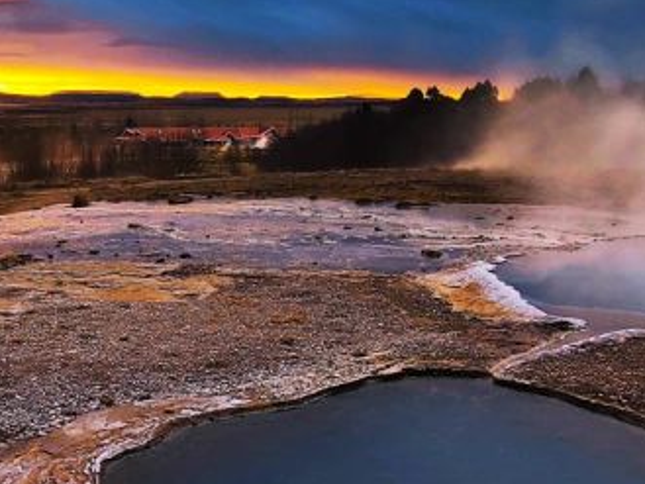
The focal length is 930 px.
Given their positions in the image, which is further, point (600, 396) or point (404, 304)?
point (404, 304)

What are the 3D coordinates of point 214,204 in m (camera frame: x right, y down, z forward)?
(-3.45, -1.18, 30.69)

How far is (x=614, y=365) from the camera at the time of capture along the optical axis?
958cm

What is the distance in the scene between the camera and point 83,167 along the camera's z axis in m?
53.7

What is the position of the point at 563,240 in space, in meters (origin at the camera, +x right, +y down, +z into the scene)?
(5.48, -0.03, 20.83)

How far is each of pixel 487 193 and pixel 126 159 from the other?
31.4 meters

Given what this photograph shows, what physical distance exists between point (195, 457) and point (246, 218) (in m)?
19.3

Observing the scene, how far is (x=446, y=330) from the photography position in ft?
37.8

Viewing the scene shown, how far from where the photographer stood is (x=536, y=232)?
2234cm

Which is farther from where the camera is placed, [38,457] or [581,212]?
[581,212]

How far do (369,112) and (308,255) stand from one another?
170 feet

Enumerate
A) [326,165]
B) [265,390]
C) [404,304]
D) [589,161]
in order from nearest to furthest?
[265,390], [404,304], [589,161], [326,165]

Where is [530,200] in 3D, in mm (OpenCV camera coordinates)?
(6749, -1303, 29858)

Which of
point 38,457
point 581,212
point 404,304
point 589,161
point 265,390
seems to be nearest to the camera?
point 38,457

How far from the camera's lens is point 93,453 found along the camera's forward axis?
24.1 ft

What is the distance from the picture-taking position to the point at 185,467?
7265 mm

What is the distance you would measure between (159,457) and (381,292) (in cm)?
726

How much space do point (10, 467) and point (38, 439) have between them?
1.94 feet

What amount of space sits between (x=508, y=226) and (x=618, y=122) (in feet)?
114

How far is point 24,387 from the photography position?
911 centimetres

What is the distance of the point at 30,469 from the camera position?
23.2ft

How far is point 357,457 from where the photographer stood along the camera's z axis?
741 cm

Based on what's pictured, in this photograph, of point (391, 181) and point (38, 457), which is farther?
point (391, 181)
